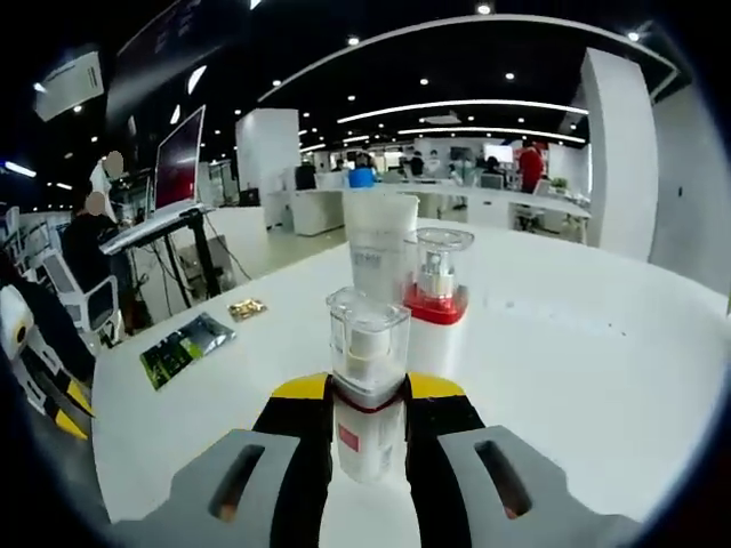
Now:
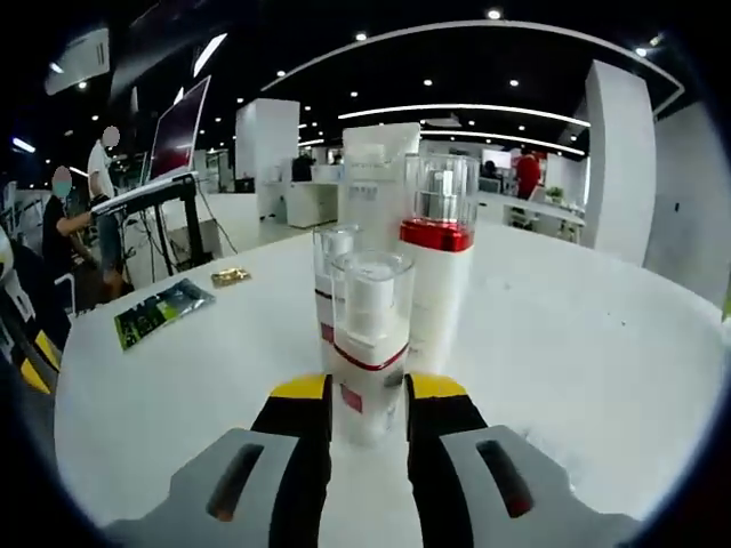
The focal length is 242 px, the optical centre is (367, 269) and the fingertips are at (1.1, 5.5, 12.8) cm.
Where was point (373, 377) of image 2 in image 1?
[369, 417]
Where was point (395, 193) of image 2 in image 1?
[397, 261]
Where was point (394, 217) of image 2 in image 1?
[397, 284]
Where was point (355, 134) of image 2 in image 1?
[357, 201]
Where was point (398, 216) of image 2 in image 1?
[400, 283]
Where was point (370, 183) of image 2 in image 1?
[374, 251]
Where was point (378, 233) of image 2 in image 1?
[382, 294]
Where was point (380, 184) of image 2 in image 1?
[383, 253]
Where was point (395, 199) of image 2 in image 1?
[397, 266]
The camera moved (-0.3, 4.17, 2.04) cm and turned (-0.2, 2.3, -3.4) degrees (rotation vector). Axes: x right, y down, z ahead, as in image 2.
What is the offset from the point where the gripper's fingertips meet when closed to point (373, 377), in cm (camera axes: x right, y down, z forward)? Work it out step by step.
In image 1: (369, 417)
Lens distortion: too large to triangulate
Estimated depth ~ 9.5 cm
Right of the camera ~ 0.2 cm
Down from the camera ~ 4.6 cm
From the fingertips = (right, down, depth) - fingertips = (0.2, 4.6, 9.5) - (1.1, 5.5, 12.8) = (-0.9, -0.9, -3.3) cm
Would closing now pinch that exact spot? maybe
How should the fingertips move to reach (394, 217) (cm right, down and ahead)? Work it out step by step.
In image 1: (397, 284)
Lens distortion: small
Without the rotation = (397, 284) rotated by (0.2, -2.3, 3.4) degrees = (386, 285)
Parallax in y = 285 - 217 = 68 px
Pixels from centre = 285 - 269 = 16 px
Depth = (focal length * move down - pixels from centre * move ahead) / parallax = (242 * 4.17 - 16 * 2.04) / 68 = (1009.14 - 32.64) / 68 = 976.5 / 68 = 14.4 cm
Right of the camera = (x - centre x) * depth / focal length = (394 - 367) * 14.4 / 242 = 1.6 cm
Down from the camera = (y - centre y) * depth / focal length = (217 - 269) * 14.4 / 242 = -3.1 cm
From the fingertips = (right, down, depth) - fingertips = (1.6, -3.1, 14.4) - (1.1, 5.5, 12.8) = (0.5, -8.6, 1.6) cm
Would closing now pinch that exact spot? no
